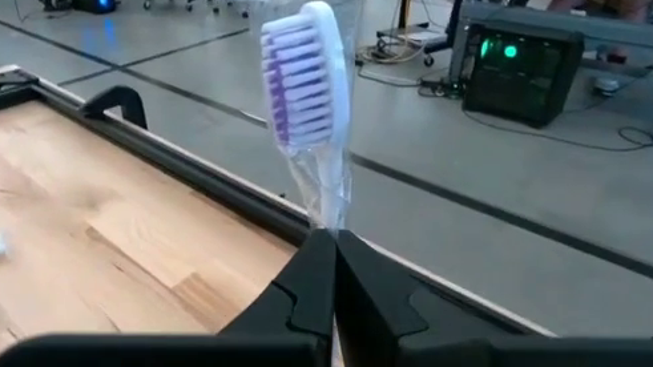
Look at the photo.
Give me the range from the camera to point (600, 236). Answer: It's 1790 millimeters away.
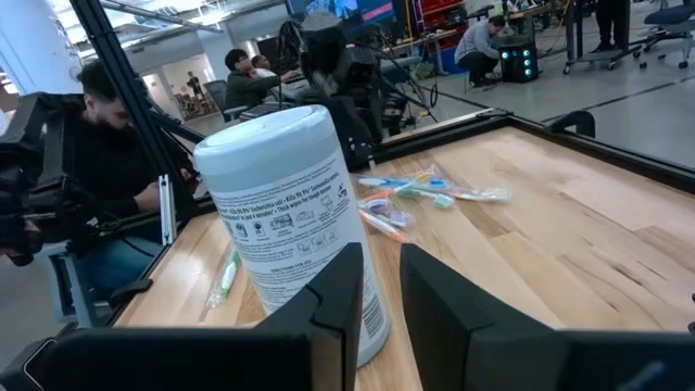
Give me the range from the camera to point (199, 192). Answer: It's 814 millimeters away.
